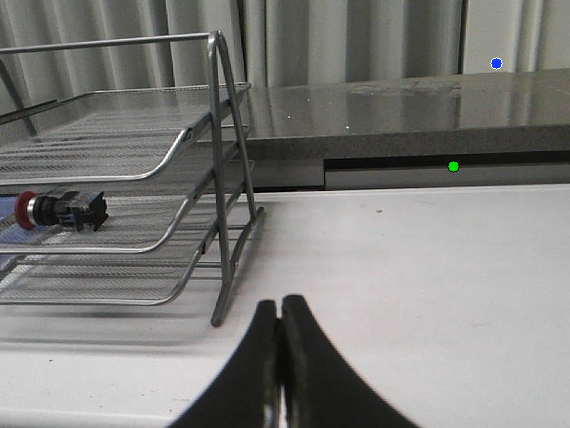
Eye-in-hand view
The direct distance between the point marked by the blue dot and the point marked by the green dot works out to 55.7 centimeters.
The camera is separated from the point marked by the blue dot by 113.2 centimeters.
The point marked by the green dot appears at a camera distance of 72.9 centimeters.
